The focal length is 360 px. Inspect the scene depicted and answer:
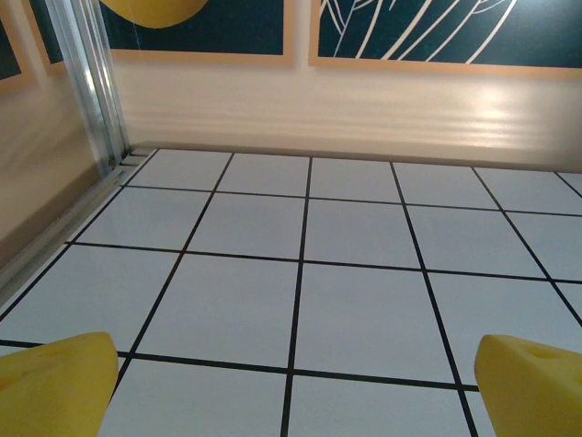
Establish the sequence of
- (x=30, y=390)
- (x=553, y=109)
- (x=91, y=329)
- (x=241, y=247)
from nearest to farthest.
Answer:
1. (x=30, y=390)
2. (x=91, y=329)
3. (x=241, y=247)
4. (x=553, y=109)

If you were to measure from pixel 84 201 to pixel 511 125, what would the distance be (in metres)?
0.52

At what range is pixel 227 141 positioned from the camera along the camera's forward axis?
49.9 cm

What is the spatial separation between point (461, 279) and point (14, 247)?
420 millimetres

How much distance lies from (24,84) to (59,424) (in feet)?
1.35

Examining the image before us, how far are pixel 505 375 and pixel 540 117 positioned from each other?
1.555 feet

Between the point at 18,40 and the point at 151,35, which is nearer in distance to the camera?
the point at 18,40

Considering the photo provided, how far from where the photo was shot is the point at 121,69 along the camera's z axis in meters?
0.46

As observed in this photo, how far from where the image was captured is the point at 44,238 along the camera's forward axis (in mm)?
325

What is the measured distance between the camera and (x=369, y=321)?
0.818ft

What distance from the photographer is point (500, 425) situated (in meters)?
0.08

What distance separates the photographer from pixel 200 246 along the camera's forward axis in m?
0.31

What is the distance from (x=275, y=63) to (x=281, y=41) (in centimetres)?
2.6

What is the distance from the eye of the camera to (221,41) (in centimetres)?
43.5

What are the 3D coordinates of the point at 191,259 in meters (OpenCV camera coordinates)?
(-0.081, 0.034, 0.298)

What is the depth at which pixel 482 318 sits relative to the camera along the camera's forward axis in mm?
253

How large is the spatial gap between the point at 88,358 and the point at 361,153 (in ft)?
1.47

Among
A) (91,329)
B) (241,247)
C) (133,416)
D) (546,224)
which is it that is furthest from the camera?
(546,224)

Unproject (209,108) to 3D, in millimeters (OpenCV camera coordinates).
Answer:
(-107, -145, 477)

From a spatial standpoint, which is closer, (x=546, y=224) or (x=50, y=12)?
(x=546, y=224)

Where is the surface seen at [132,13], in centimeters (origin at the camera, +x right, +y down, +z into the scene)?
(-18.8, -24.3, 42.8)

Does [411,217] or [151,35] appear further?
[151,35]

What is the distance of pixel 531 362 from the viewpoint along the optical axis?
74 mm
